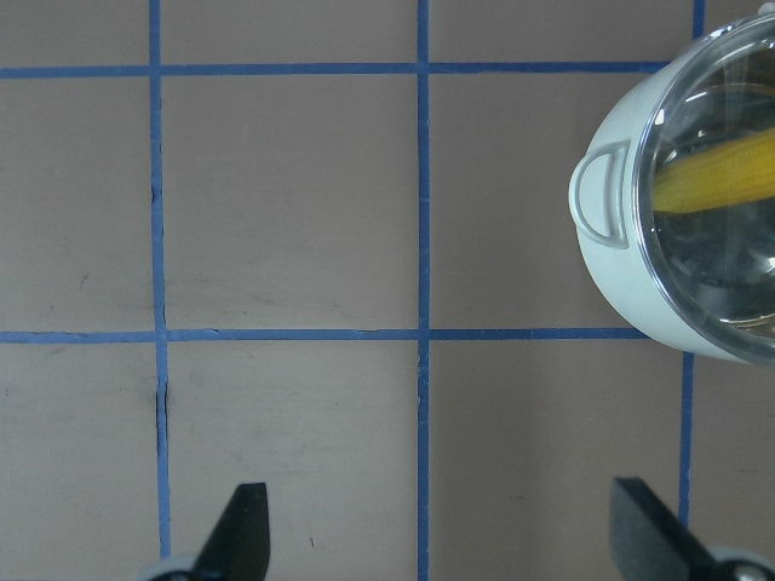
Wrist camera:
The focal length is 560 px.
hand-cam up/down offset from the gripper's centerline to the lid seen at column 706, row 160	up by 12.9 centimeters
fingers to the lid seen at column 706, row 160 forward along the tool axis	27.6 centimeters
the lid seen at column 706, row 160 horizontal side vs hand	right
